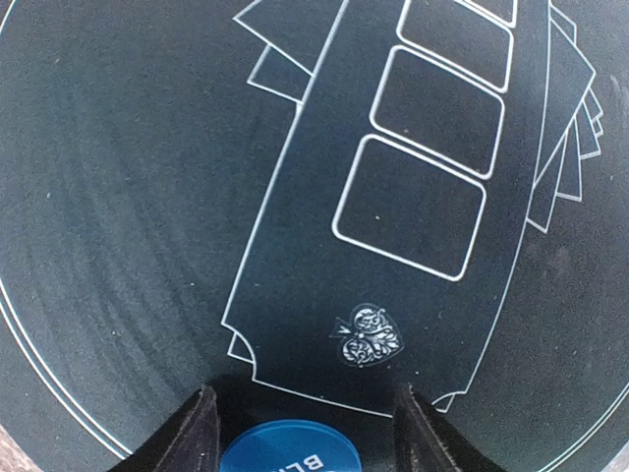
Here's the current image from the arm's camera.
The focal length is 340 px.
Q1. What's the camera's distance to the blue button disc? No need to be exact.
A1. Roughly 0.09 metres.

Q2. How far must the end effector travel sideways and vertically to aim directly at the blue button disc? No need to be exact.
A2. Slide 0.01 metres to the left and 0.01 metres down.

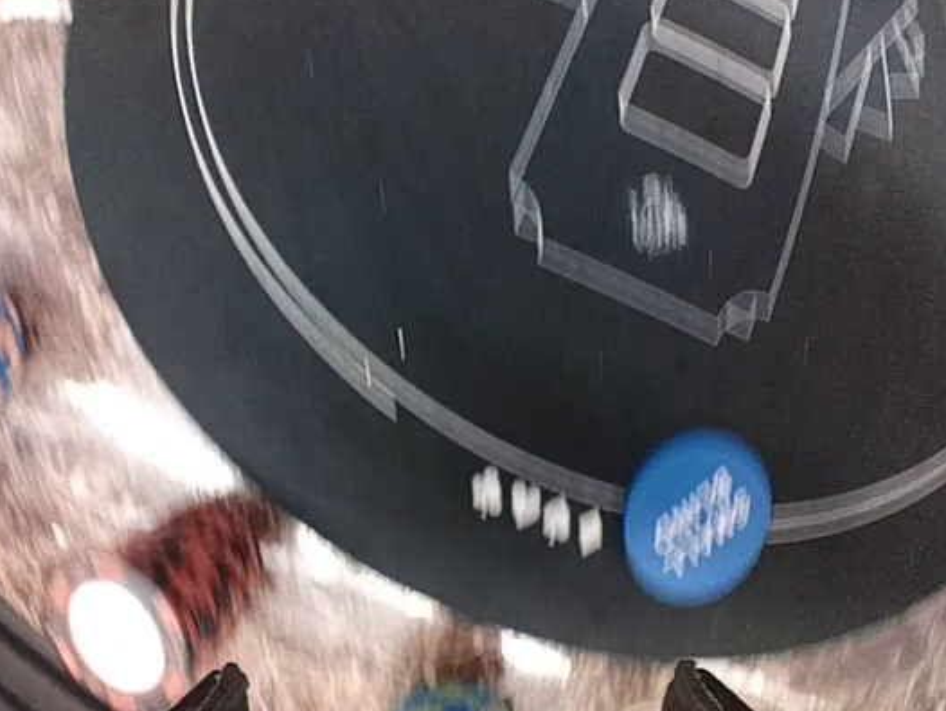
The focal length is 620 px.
Q3. What's the camera's distance to the blue button disc at (698, 506)? No need to be exact.
A3. Roughly 0.17 metres.

Q4. How far must the end effector travel sideways and vertically to aim directly at the marble? No need to be exact.
A4. Slide 0.19 metres to the right and 0.11 metres down.

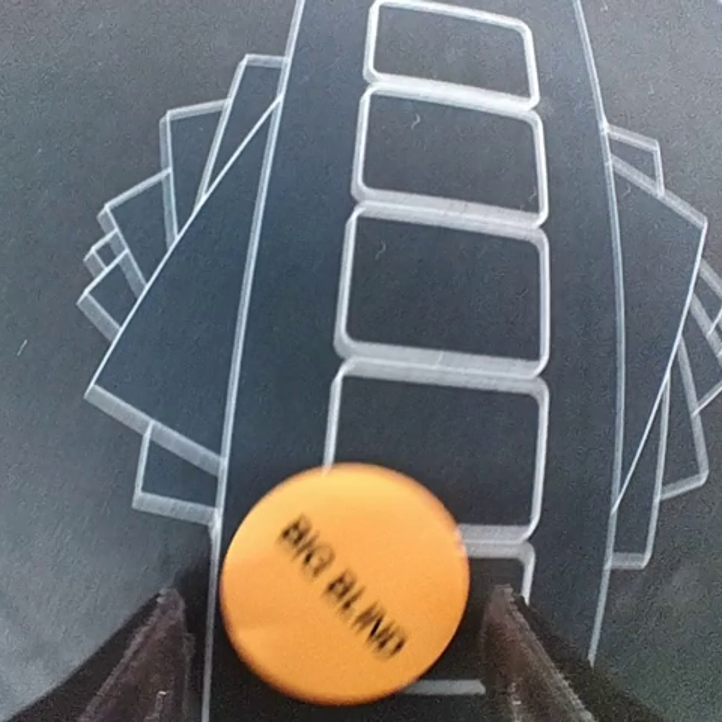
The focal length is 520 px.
Q5. What's the camera's distance to the orange button disc? No need to be exact.
A5. Roughly 0.08 metres.

Q6. How far must the end effector travel sideways and vertically to aim directly at the orange button disc? No need to be exact.
A6. Slide 0.00 metres to the right and 0.02 metres up.

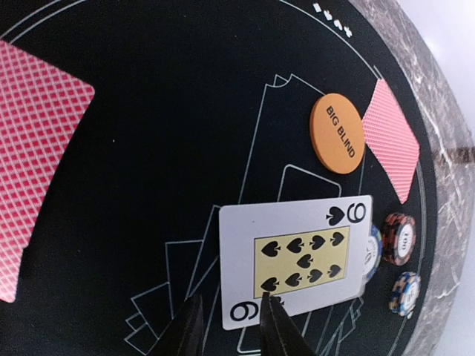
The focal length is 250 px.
Q7. What's the camera's distance to the red-backed card at (45, 101)? No need to be exact.
A7. Roughly 0.07 metres.

Q8. How far must the end effector travel sideways and vertically to aim directly at the orange disc? No need to be exact.
A8. Slide 0.06 metres to the right and 0.05 metres up.

